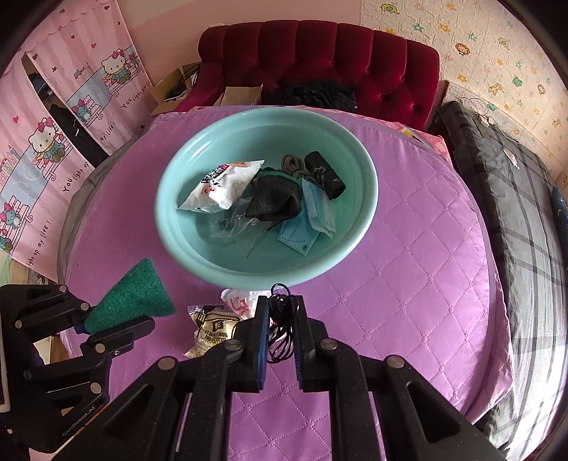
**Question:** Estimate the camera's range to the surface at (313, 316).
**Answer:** Roughly 0.261 metres

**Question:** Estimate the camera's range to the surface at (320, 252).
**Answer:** Roughly 0.277 metres

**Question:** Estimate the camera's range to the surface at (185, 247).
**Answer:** Roughly 0.220 metres

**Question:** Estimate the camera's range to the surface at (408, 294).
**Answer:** Roughly 0.251 metres

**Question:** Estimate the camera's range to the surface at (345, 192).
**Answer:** Roughly 0.274 metres

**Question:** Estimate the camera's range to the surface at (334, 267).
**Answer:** Roughly 0.282 metres

